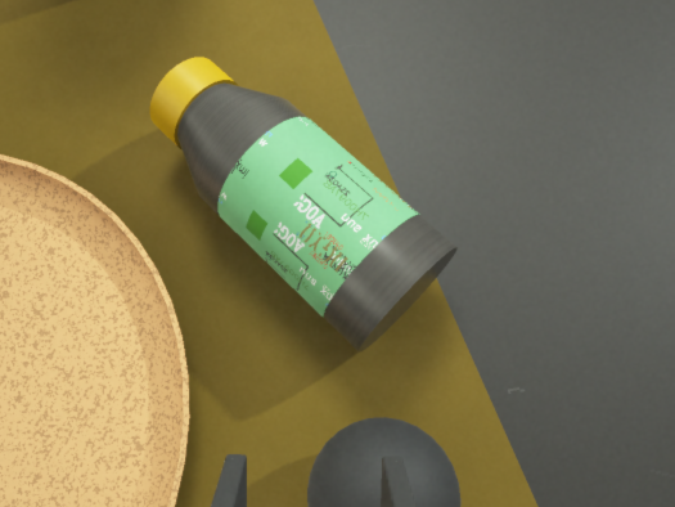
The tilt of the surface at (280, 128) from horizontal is 21 deg.
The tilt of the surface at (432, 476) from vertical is 50 deg.
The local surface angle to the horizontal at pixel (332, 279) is 42 deg.
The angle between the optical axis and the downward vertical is 18 deg.
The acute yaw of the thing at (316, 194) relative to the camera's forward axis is 43 deg.
